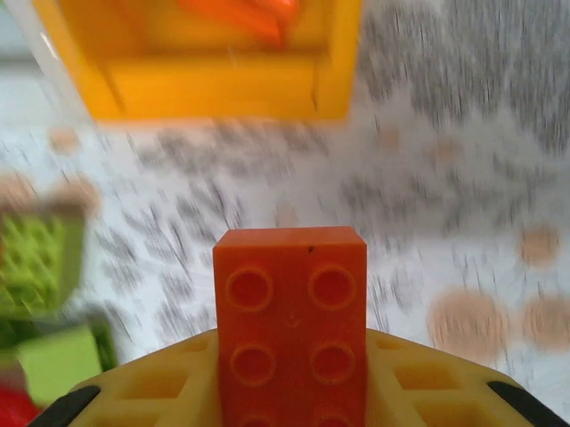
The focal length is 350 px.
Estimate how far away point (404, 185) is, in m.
0.182
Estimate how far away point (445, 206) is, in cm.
18.0
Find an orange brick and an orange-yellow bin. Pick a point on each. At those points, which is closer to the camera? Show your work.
Orange brick: pixel (290, 320), depth ≈ 7.2 cm
Orange-yellow bin: pixel (214, 62), depth ≈ 14.9 cm
Compare the depths: 7.2 < 14.9
Answer: orange brick
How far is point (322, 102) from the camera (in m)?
0.155
